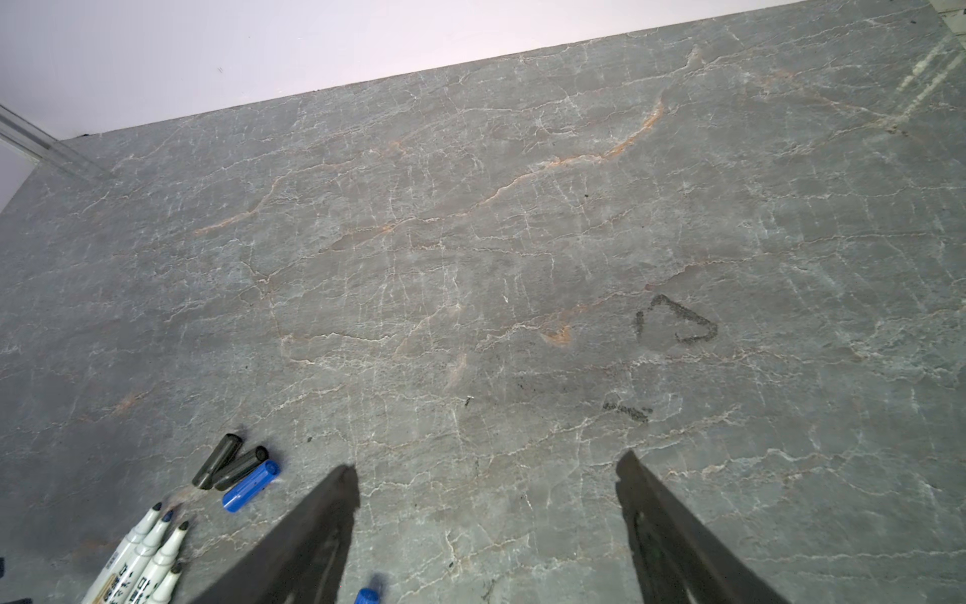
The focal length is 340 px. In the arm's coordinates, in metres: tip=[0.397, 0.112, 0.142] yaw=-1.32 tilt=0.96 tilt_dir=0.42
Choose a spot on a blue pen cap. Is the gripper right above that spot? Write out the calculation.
Blue pen cap: pixel (263, 474)
Going straight down, the gripper lands at: (535, 478)
Error right in the image ~ -0.186 m
Error up in the image ~ 0.002 m
Image right, in the arm's axes = (cos(yaw), sin(yaw)) = (cos(-1.32), sin(-1.32)) = (0.248, -0.969)
Image up, in the arm's axes = (-sin(yaw), cos(yaw)) = (0.969, 0.248)
Move = error right * image right + error up * image up = -0.186 * (0.248, -0.969) + 0.002 * (0.969, 0.248) = (-0.044, 0.181) m
Target = tip + move = (0.397, 0.112) + (-0.044, 0.181) = (0.353, 0.293) m
Distance to move = sqrt((-0.044)**2 + 0.181**2) = 0.186 m
Lined up (within 0.02 m)? 0.186 >= 0.02, so no
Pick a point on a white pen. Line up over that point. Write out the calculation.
White pen: pixel (136, 535)
Going straight down, the gripper lands at: (535, 478)
Error right in the image ~ -0.283 m
Error up in the image ~ -0.033 m
Image right, in the arm's axes = (cos(yaw), sin(yaw)) = (cos(-1.32), sin(-1.32)) = (0.248, -0.969)
Image up, in the arm's axes = (-sin(yaw), cos(yaw)) = (0.969, 0.248)
Move = error right * image right + error up * image up = -0.283 * (0.248, -0.969) + (-0.033) * (0.969, 0.248) = (-0.102, 0.266) m
Target = tip + move = (0.397, 0.112) + (-0.102, 0.266) = (0.295, 0.378) m
Distance to move = sqrt((-0.102)**2 + 0.266**2) = 0.285 m
Already lined up (within 0.02 m)? 0.285 >= 0.02, so no
